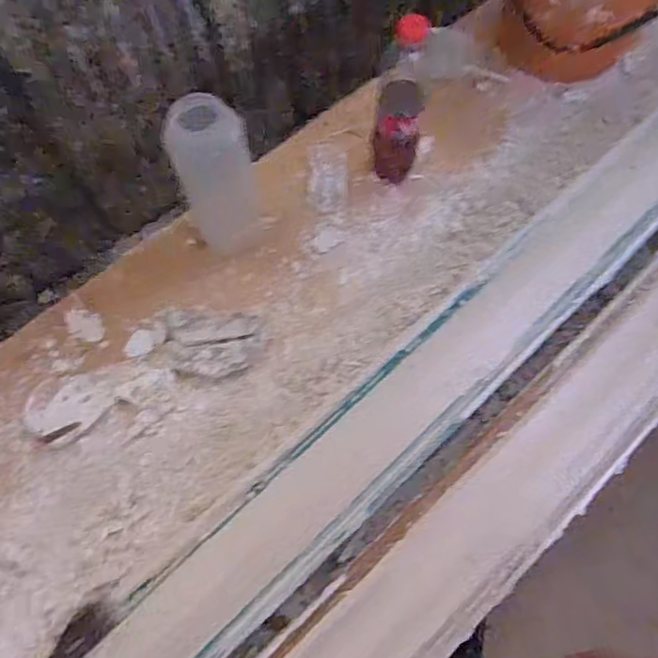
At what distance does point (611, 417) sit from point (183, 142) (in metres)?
0.545

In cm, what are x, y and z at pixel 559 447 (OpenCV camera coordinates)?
(24.5, 12.6, 58.9)

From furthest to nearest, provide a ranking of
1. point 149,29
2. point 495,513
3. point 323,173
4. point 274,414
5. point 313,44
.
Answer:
1. point 313,44
2. point 149,29
3. point 323,173
4. point 274,414
5. point 495,513

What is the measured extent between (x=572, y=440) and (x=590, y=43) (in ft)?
1.817

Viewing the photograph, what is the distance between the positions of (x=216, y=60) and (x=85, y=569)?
3.385 ft

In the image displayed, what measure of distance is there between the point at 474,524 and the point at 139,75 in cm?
110.1

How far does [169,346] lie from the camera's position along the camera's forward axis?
0.684 m

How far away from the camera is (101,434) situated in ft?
2.139

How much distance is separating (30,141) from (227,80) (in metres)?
0.424

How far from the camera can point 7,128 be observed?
3.450ft

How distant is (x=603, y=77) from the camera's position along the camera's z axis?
83.3cm

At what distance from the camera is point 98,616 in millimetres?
526

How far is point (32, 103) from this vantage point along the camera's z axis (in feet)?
3.449

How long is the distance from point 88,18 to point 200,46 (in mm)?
240

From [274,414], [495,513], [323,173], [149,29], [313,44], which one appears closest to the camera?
[495,513]

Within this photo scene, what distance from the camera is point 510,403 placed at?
2.015 feet

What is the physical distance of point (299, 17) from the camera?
127.9 cm

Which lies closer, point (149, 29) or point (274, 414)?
point (274, 414)

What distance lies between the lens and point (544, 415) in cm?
60.2

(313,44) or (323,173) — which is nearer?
(323,173)

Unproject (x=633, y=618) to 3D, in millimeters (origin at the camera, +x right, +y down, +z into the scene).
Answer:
(632, 602, 1153)

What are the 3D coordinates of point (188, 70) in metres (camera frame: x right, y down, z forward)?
(-0.304, -0.557, 1.198)

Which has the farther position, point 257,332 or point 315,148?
point 315,148
